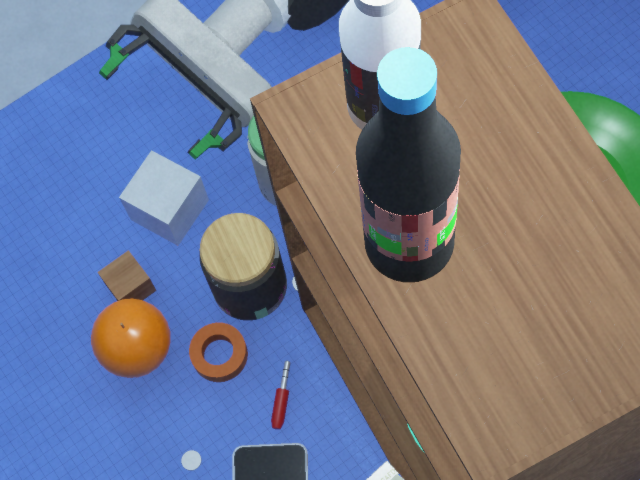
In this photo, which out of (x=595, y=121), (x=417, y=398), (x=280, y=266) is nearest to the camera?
(x=417, y=398)

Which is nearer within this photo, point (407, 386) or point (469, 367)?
point (469, 367)

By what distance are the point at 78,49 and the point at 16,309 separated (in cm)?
89.7

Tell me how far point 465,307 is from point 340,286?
189 millimetres

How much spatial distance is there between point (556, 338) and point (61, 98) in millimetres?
786

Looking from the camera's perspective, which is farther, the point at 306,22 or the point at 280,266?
the point at 306,22

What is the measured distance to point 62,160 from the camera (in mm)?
1445

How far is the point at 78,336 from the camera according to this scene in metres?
1.369

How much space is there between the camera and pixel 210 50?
4.396 ft

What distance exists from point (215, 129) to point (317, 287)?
229 millimetres

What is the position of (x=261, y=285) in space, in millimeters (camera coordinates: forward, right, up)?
(1279, -56, -44)

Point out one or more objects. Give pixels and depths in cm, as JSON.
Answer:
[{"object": "jar", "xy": [243, 266], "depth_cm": 126.3}, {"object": "block", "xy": [127, 278], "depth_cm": 134.8}]

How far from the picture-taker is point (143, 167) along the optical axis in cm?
136.8

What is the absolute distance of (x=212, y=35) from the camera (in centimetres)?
134.5

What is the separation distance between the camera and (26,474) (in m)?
1.320

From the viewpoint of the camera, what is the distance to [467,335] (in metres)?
0.863

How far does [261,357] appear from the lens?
53.07 inches

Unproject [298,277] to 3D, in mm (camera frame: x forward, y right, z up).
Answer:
(1266, -20, -36)
